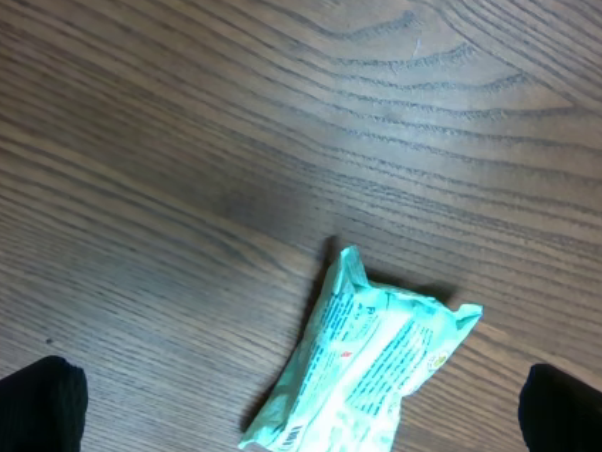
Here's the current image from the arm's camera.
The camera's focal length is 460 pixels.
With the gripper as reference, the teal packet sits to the right.
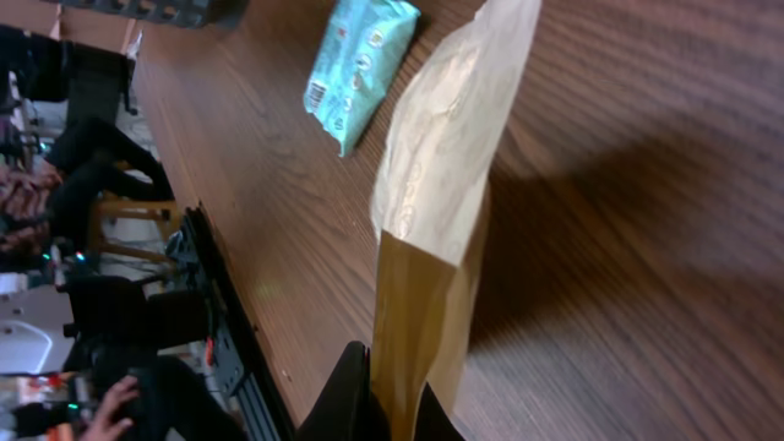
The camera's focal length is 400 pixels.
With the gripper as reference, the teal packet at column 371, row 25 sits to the left.
